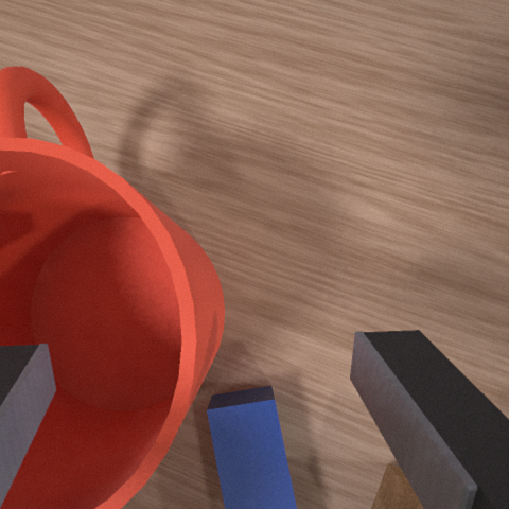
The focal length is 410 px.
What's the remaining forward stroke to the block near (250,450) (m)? Along where the gripper points, the separation between its tips and the block near (250,450) is 0.032 metres.
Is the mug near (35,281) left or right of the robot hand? To grasp the mug near (35,281), the jaws have to slide left.
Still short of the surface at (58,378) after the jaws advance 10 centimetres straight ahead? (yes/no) No
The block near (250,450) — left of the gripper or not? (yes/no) No
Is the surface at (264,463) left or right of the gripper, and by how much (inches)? In the left-right direction, the surface at (264,463) is displaced from the claw by 0.9 inches to the right.
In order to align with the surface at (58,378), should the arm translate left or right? To grasp the surface at (58,378), the jaws have to slide left.
